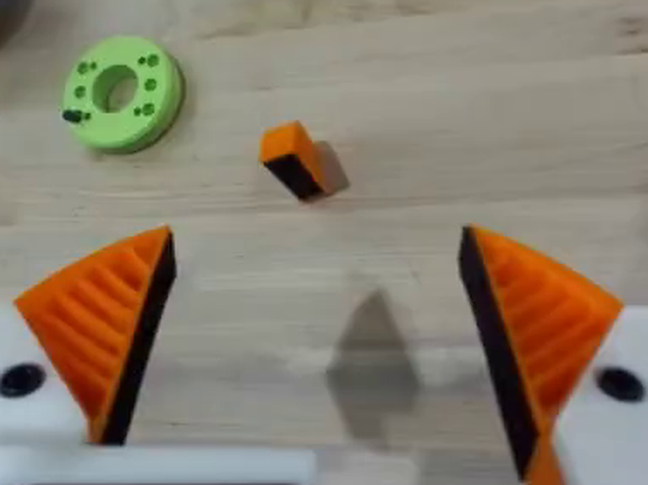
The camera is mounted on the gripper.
[request] I'm curious how wide the green disc is.
[reply] about 8.8 centimetres
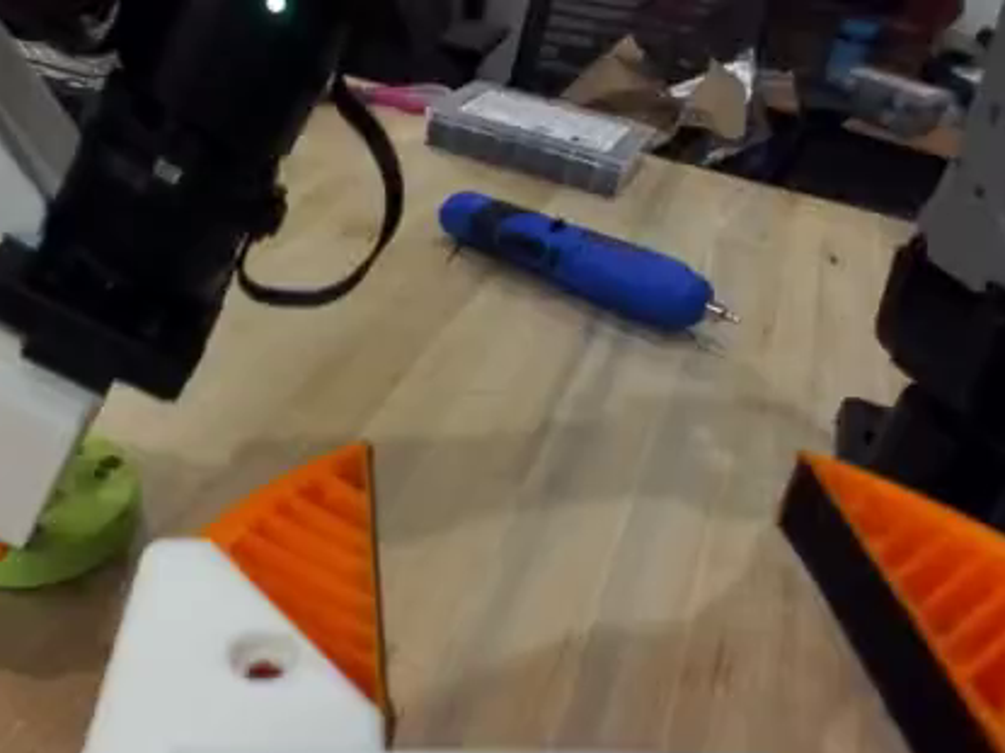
[request] I'm curious how wide the blue screwdriver is.
[reply] about 4.6 centimetres
